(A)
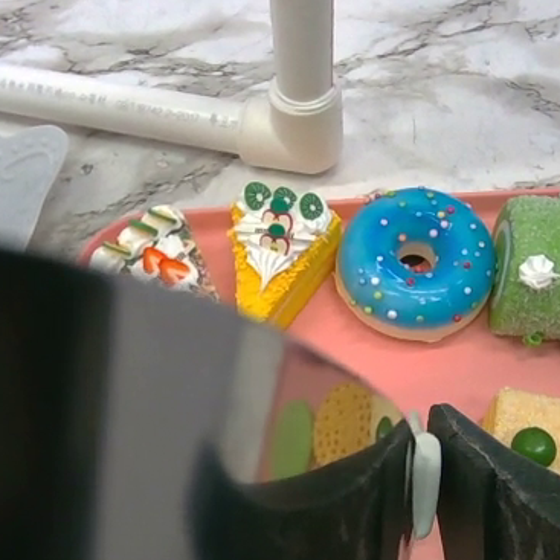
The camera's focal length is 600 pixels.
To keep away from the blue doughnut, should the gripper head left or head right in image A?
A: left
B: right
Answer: A
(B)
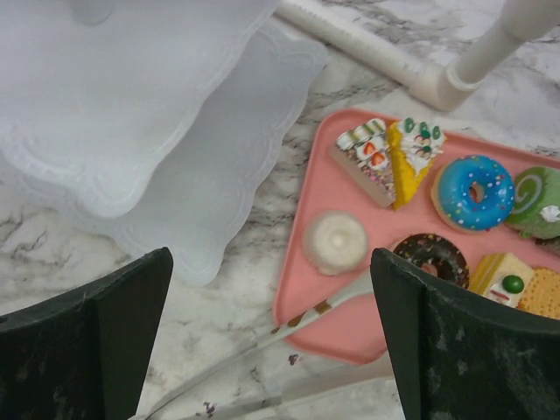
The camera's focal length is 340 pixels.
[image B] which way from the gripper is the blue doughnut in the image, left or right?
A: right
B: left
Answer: A
